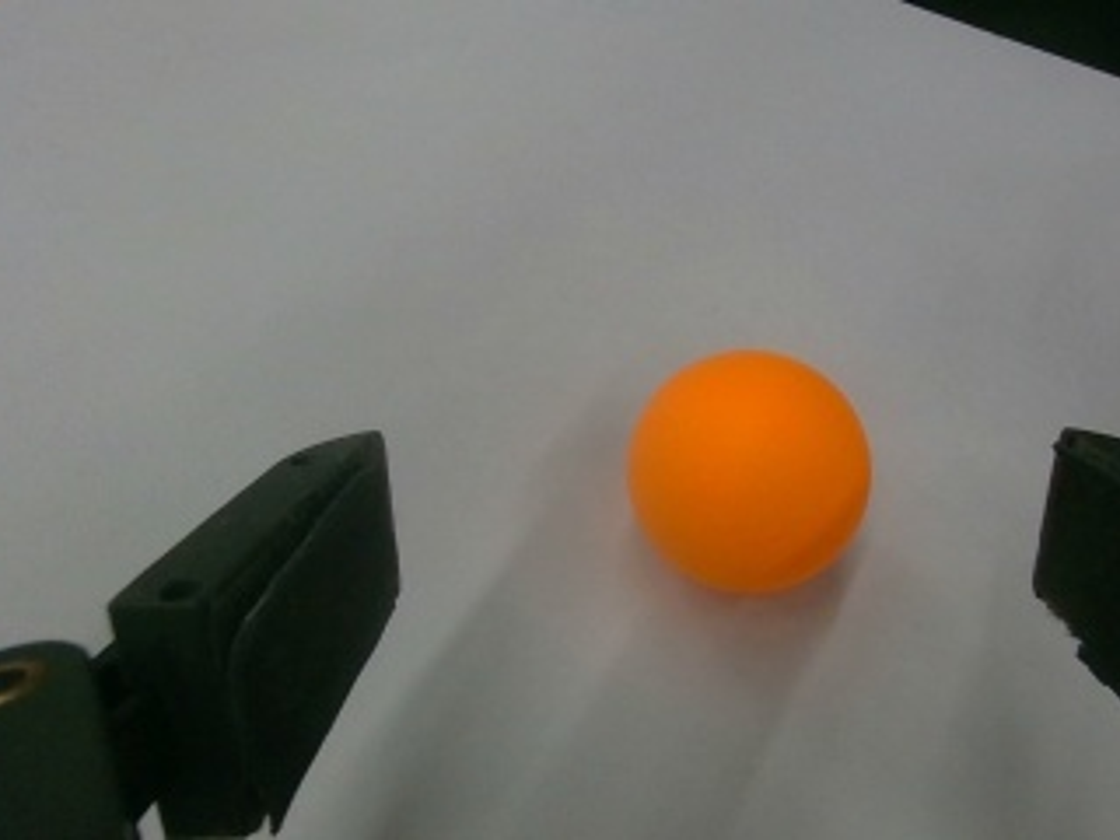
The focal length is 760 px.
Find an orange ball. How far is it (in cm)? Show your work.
Pixel: (747, 460)
Edges: (634, 433), (863, 510)
Size in the image = √((863 − 634)² + (510 − 433)²) = 242 px
Physical size ≈ 3.7 cm
Distance from the camera = focal length × physical size / size in the image = 760 × 3.7 / 242 = 11.6 cm
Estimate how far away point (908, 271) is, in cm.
19.9
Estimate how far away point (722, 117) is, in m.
0.235
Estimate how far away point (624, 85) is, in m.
0.240
